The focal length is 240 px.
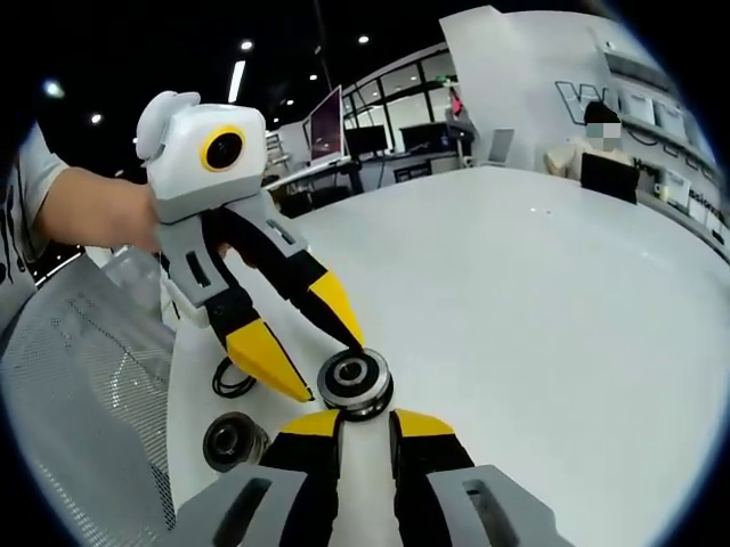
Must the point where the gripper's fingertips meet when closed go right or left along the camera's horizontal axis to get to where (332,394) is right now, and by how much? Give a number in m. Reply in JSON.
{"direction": "left", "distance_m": 0.022}

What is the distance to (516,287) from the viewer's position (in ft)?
0.616

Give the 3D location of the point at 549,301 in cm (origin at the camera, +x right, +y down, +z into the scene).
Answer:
(15.5, 0.9, 16.3)

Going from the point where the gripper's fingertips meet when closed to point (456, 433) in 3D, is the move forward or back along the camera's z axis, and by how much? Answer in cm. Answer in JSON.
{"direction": "back", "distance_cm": 2.2}

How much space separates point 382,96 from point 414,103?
2.047 ft

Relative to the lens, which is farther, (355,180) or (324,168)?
(355,180)

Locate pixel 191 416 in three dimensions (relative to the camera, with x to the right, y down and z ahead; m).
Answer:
(-0.138, 0.098, 0.133)

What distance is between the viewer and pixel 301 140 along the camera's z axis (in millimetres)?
4082

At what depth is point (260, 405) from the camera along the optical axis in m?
0.140

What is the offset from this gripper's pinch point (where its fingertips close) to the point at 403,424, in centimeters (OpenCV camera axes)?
(1.1, -0.7, -3.8)

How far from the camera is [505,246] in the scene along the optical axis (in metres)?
0.252

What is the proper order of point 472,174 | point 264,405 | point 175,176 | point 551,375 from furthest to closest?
point 472,174
point 264,405
point 551,375
point 175,176

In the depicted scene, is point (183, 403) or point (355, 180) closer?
point (183, 403)

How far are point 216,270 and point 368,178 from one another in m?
1.939

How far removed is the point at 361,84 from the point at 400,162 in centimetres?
256.7

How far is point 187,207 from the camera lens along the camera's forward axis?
0.099 meters

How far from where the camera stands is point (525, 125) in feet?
4.429

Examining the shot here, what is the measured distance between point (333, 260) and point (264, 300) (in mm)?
101

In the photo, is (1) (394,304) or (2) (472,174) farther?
(2) (472,174)

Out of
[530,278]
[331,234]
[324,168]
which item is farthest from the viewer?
[324,168]

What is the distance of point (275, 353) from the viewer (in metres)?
0.104

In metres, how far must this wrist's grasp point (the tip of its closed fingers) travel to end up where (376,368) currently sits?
0.020

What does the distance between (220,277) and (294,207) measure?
10.587 feet

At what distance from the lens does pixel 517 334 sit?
0.147 m

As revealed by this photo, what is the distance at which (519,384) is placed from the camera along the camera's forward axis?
0.116 metres

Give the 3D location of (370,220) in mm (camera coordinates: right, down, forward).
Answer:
(5, -125, 415)

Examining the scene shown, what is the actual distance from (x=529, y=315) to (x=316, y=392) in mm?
167
